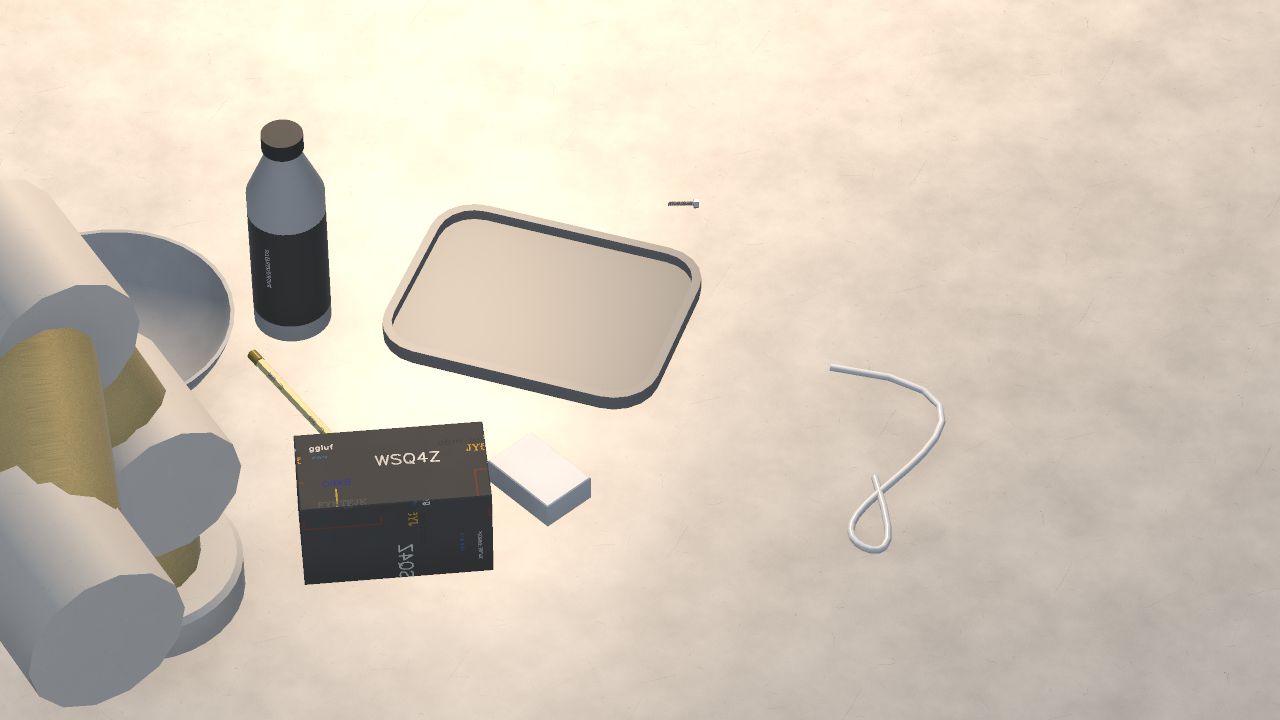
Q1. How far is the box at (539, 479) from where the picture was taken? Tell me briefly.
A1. The distance between the lens and the box at (539, 479) is 10.7 feet.

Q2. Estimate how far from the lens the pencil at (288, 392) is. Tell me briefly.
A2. The distance from the camera to the pencil at (288, 392) is 11.0 feet.

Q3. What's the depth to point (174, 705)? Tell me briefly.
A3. The z-distance from the camera to point (174, 705) is 10.3 feet.

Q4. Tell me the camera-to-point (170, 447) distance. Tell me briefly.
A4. The z-distance from the camera to point (170, 447) is 10.0 feet.

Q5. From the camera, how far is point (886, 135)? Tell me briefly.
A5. Seen from the camera, point (886, 135) lies at a depth of 11.7 feet.

